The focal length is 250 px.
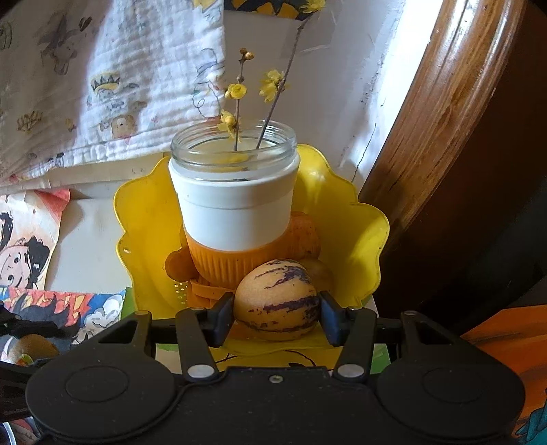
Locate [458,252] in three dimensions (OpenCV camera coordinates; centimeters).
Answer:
(25.6, 2.2, 29.3)

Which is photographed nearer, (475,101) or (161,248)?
(475,101)

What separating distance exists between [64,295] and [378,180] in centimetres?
36.5

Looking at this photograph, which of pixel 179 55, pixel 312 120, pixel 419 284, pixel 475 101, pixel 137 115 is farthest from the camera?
pixel 419 284

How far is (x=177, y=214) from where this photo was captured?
23.8 cm

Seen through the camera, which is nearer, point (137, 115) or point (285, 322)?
point (285, 322)

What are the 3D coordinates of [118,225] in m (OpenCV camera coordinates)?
(-0.201, -0.014, 0.279)

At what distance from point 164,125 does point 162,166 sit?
40 millimetres

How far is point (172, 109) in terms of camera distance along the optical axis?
0.644 ft

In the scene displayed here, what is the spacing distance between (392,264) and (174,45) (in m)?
0.31

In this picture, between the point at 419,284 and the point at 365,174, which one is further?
the point at 419,284

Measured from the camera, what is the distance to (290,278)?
146 mm

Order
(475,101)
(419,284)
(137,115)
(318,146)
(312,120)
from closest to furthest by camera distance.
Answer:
(475,101)
(137,115)
(312,120)
(318,146)
(419,284)

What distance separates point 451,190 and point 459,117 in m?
0.07

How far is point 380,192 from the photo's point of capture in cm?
24.6

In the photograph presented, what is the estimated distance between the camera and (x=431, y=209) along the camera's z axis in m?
0.20

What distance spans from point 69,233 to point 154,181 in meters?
0.17

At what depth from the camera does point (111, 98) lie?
0.18m

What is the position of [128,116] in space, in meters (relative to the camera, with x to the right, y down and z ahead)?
(-0.142, -0.115, 0.195)

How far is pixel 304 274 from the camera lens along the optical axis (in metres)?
0.15

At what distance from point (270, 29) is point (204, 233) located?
18.1cm

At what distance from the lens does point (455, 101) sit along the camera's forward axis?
13.6cm

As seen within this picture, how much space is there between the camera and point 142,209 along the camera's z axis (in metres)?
0.19
